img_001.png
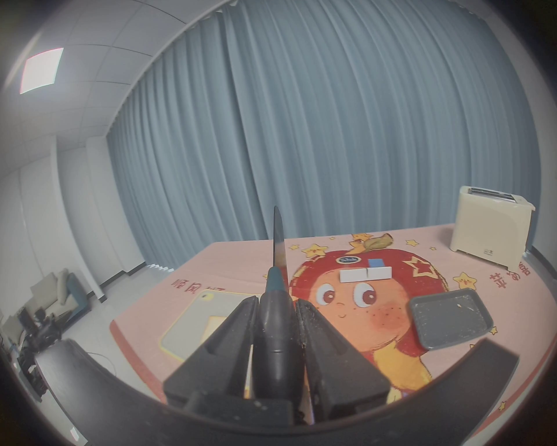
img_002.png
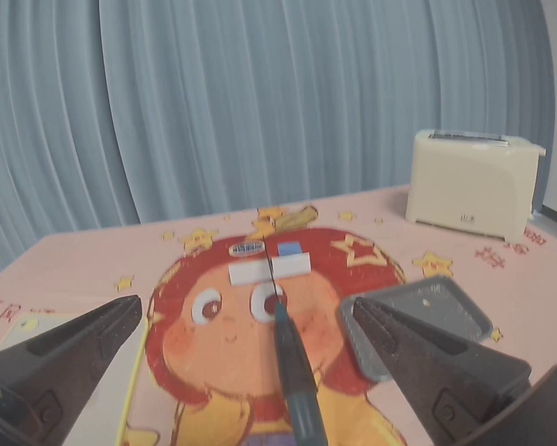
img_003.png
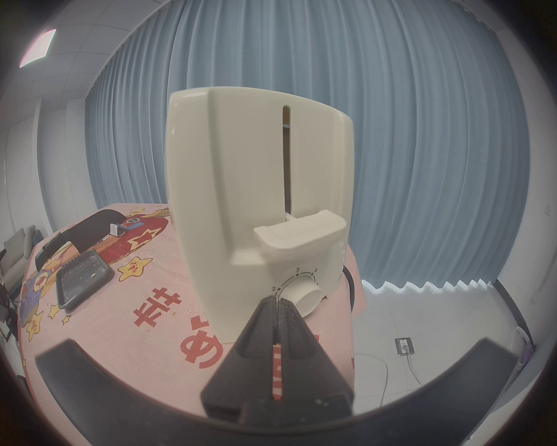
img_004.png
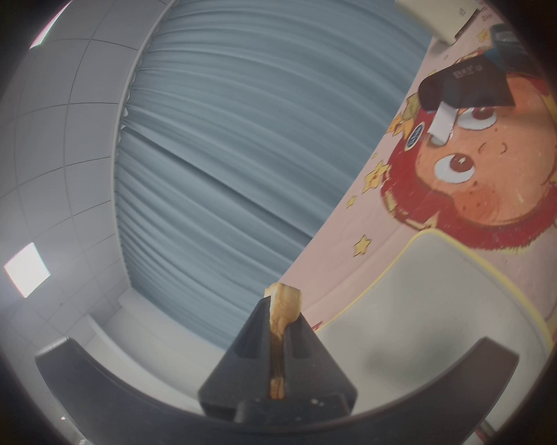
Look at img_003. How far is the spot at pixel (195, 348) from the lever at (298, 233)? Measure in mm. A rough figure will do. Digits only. 122
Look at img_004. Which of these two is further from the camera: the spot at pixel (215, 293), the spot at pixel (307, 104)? spot at pixel (215, 293)
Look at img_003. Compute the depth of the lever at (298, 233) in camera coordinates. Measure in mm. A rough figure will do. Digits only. 70
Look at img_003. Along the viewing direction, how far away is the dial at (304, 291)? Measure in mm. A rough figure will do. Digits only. 88
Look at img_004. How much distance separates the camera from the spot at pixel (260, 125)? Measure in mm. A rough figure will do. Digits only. 789
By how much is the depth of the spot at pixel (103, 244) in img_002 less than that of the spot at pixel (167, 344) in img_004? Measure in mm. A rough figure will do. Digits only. 1523
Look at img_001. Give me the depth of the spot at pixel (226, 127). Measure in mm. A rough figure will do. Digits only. 973
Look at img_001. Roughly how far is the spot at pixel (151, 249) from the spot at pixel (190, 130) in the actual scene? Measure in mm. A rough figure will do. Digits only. 2206
